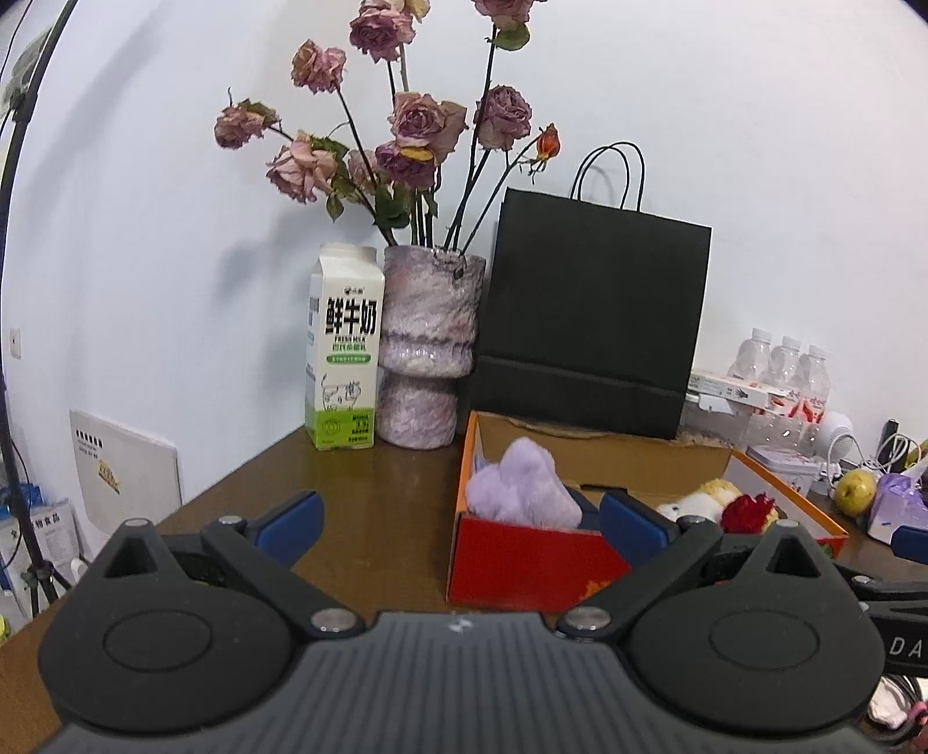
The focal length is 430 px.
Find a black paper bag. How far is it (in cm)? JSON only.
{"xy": [594, 299], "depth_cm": 46.5}
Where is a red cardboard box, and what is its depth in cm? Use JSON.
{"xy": [504, 566], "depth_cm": 24.7}
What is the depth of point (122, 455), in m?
0.726
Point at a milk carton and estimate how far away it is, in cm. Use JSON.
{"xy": [346, 283], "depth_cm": 44.6}
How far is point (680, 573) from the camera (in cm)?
7.1
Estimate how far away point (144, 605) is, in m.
0.050
